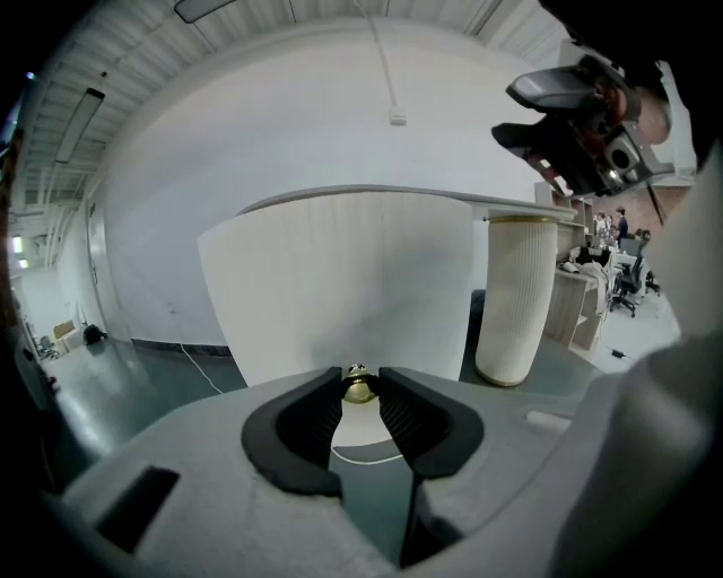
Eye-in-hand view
Q: Camera-to-point (475, 191) range?
A: ~83.6 cm
Q: How far is point (475, 191) from point (324, 166)?
A: ~87.5 cm
Q: 150 cm — is point (324, 166) closer than that to the camera? (yes/no)
A: Yes
Q: At what distance from the camera does point (376, 140) appear?
A: ~74.7 cm
Q: Depth to point (271, 164), please.
A: ~74.4 cm
Q: Please tell me the depth of point (398, 161) as seen from the camera.
A: ~78.3 cm
Q: Find the depth of point (407, 151).
A: ~76.9 cm
